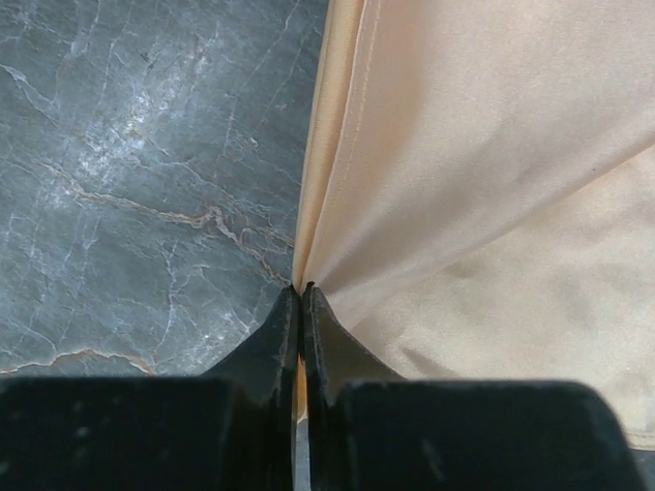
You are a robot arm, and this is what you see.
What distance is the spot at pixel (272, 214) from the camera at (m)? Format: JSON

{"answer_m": 0.161}

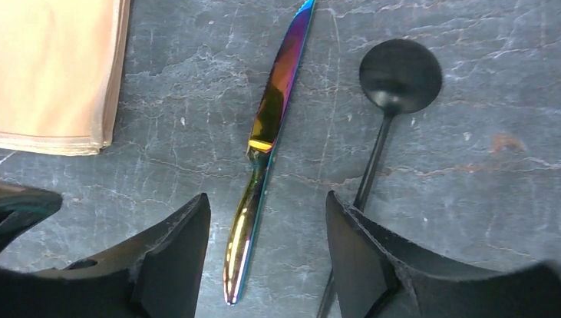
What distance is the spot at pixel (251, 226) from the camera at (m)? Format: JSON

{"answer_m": 0.226}

